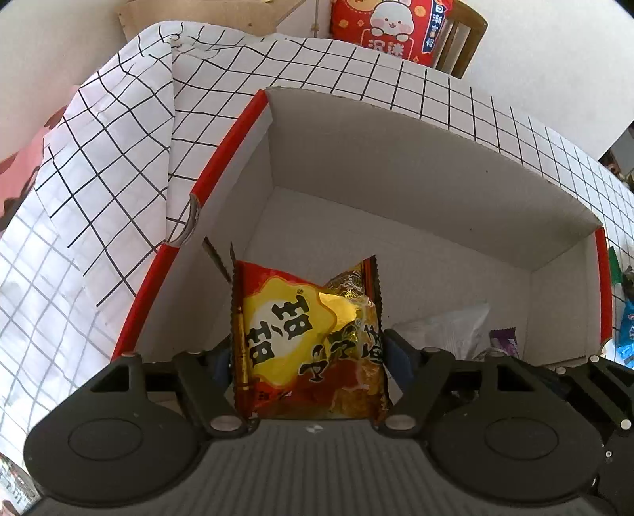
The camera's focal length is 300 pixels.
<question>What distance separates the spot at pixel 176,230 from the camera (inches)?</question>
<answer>Roughly 9.5 inches</answer>
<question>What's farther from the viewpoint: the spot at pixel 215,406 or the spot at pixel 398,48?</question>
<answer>The spot at pixel 398,48</answer>
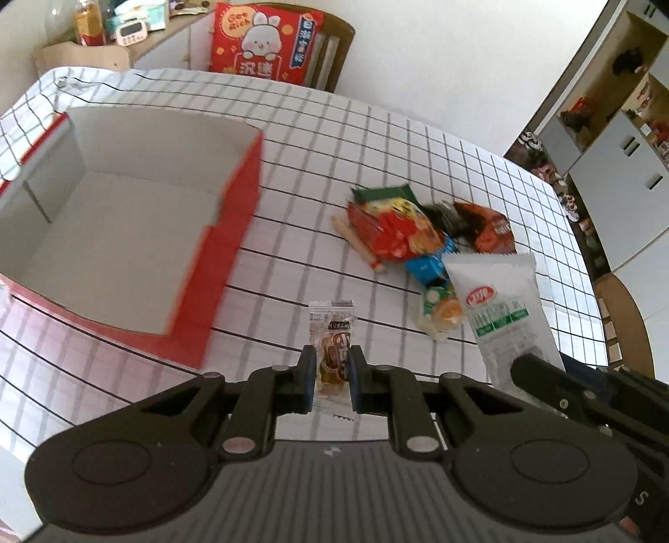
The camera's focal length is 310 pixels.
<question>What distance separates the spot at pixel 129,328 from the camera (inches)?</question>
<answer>Roughly 10.0 inches</answer>
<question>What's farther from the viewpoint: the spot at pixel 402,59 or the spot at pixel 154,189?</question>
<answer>The spot at pixel 402,59</answer>
